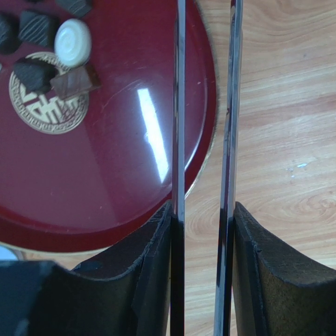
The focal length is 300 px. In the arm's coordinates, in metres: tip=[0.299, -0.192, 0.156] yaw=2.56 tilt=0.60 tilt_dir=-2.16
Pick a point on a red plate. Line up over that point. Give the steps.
Red plate: pixel (77, 189)
Spot straight below the gripper: (203, 155)
Error right in the picture ≈ -0.126 m
Error up in the picture ≈ -0.042 m
Picture right, in the arm's axes = (cos(yaw), sin(yaw)) = (cos(2.56), sin(2.56)) = (-0.836, 0.549)
Picture up, in the arm's axes = (-sin(yaw), cos(yaw)) = (-0.549, -0.836)
Move = error right * picture right + error up * picture up = -0.126 * (-0.836, 0.549) + (-0.042) * (-0.549, -0.836) = (0.128, -0.034) m
New position = tip + move = (0.299, -0.192) + (0.128, -0.034) = (0.427, -0.226) m
Distance to move = sqrt(0.128^2 + (-0.034)^2) = 0.132 m
Lined up already (within 0.02 m)? 0.132 >= 0.02, so no
